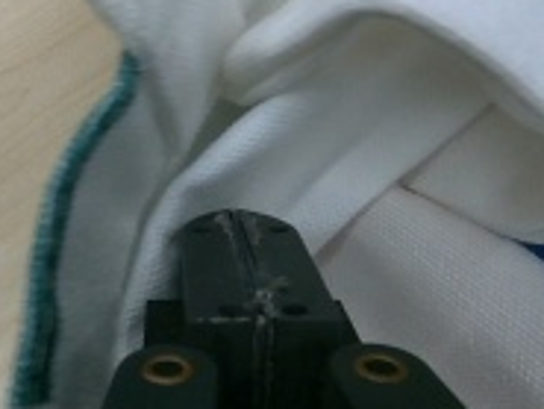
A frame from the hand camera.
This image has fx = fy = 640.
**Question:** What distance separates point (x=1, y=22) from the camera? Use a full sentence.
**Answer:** From the viewpoint of this photo, point (x=1, y=22) is 7.9 in away.

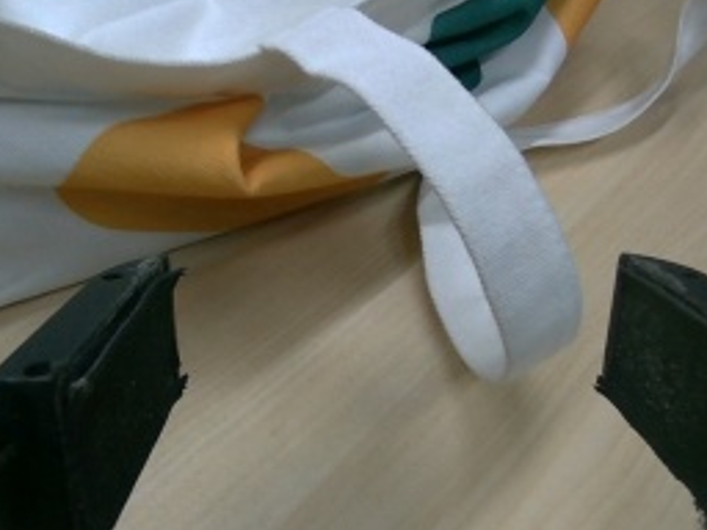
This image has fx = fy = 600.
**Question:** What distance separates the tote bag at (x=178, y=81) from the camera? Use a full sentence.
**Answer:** From the viewpoint of this photo, the tote bag at (x=178, y=81) is 5.4 in away.

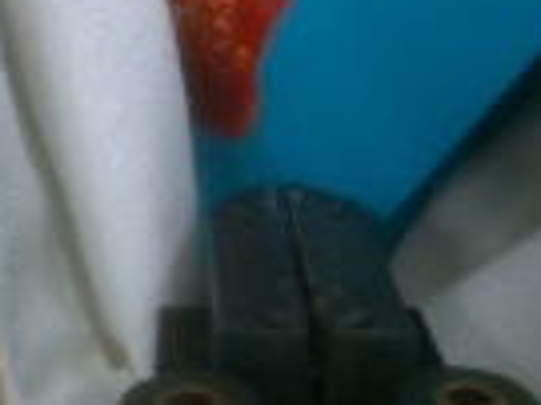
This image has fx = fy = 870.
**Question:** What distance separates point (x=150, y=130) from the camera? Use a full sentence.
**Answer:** From the viewpoint of this photo, point (x=150, y=130) is 3.5 in away.

